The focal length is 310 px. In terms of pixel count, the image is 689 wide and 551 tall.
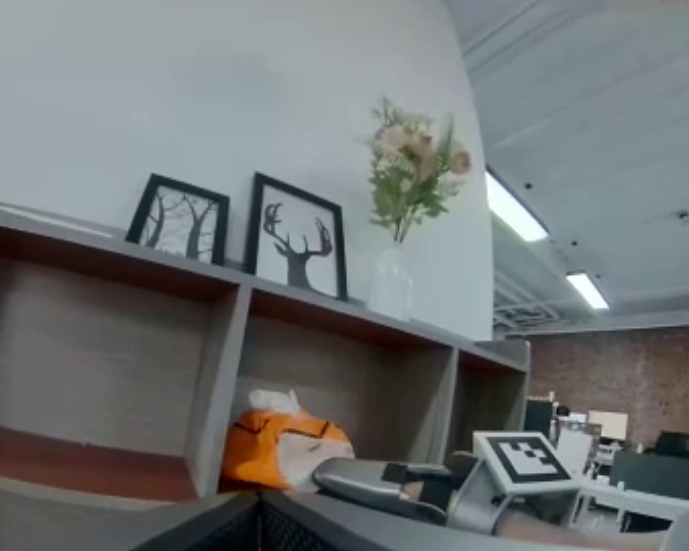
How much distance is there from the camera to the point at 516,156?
2218mm

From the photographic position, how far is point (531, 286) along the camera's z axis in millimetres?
3759

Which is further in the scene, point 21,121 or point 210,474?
point 21,121

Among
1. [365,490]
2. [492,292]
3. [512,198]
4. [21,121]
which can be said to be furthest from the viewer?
[512,198]

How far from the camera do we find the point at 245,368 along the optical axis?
38.2 cm

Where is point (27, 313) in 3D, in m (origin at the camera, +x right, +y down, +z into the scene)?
(-0.362, 0.028, 0.237)

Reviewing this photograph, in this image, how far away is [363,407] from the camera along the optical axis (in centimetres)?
47.7

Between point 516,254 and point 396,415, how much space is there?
128.07 inches

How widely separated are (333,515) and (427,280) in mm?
586

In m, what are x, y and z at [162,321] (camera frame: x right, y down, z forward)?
(-0.223, 0.052, 0.331)

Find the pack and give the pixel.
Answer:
(274, 443)

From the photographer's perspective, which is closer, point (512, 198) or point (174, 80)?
point (174, 80)

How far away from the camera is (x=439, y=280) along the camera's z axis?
65.9 centimetres

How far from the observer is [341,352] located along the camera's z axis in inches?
18.68

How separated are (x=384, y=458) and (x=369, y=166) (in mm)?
538

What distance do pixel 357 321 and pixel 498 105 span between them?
213.6cm

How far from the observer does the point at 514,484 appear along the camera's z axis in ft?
0.515

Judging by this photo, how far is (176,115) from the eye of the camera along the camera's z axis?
1.366 feet
